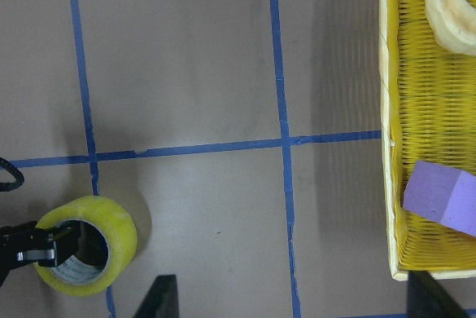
How far to the side of the end effector does the tape near (76,278) lie?
Answer: Best guess: 23.7 cm to the left.
What is the forward (approach-axis) distance from the jaw tips to the tape near (76,278)?
Answer: 27.8 cm or so.
